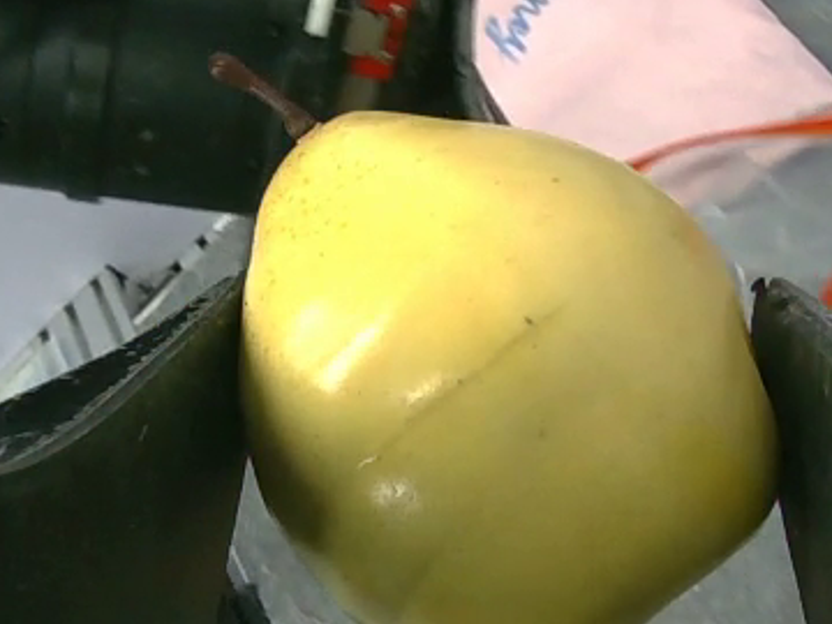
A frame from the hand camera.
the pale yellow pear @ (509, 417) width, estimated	67 millimeters
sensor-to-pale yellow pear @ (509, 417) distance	104 millimeters
